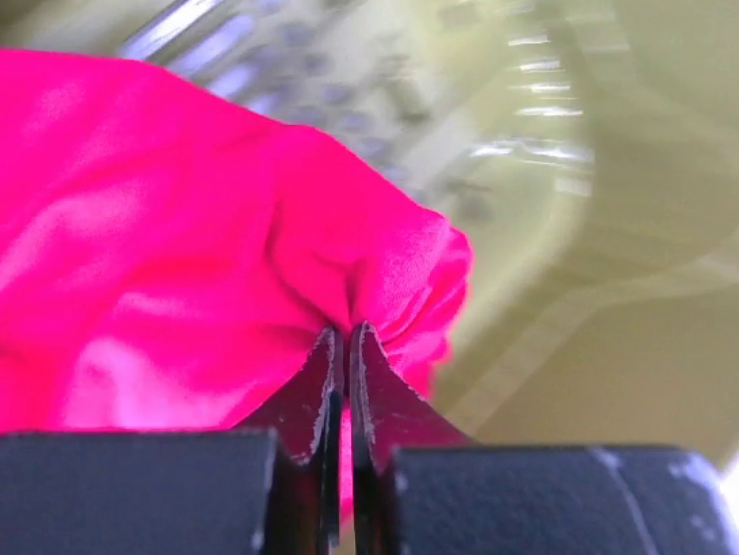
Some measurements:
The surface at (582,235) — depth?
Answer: Approx. 29.2 cm.
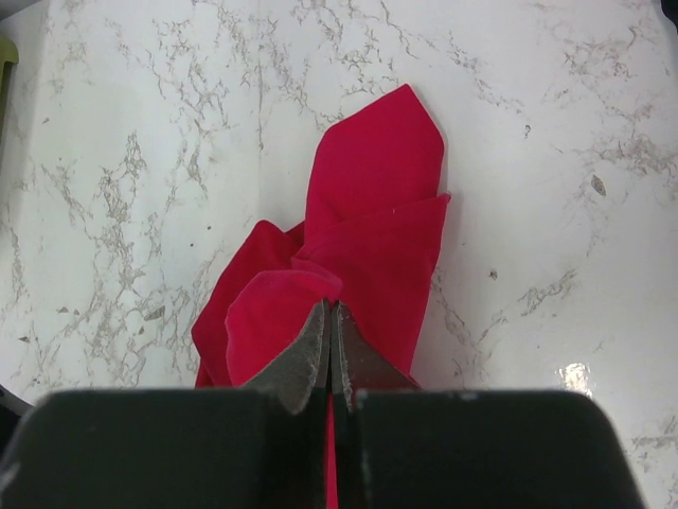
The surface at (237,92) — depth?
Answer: Approx. 36.8 cm.
